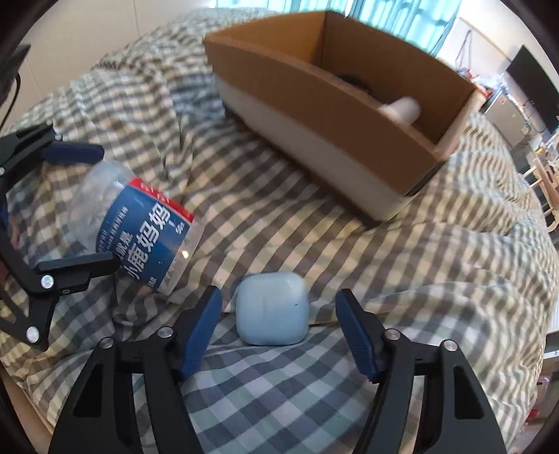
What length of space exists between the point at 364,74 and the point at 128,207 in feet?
1.012

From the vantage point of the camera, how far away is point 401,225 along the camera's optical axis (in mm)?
163

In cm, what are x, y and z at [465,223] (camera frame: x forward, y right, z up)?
(16.8, 20.0, 1.2)

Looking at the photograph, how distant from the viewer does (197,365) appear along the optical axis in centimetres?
7.2

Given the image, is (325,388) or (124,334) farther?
(124,334)

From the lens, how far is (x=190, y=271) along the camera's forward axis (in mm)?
145

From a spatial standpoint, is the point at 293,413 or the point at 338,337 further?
the point at 338,337

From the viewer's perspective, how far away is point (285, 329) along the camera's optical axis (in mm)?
117

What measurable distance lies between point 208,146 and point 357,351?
0.200 meters

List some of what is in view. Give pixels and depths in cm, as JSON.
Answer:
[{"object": "jar", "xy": [140, 227], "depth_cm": 10.0}, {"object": "pale blue earbud case", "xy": [271, 308], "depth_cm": 12.5}, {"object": "box", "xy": [335, 115], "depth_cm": 10.9}]

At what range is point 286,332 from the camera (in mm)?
117

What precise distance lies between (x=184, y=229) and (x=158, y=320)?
7.7 centimetres

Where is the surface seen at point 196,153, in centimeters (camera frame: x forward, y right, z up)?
(18.2, -7.9, 7.6)

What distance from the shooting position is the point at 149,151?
163 millimetres

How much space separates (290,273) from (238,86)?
0.514 ft

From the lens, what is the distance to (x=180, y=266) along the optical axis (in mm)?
118

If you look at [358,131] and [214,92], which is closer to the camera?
[358,131]

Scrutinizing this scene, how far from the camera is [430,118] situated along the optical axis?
19.1 cm
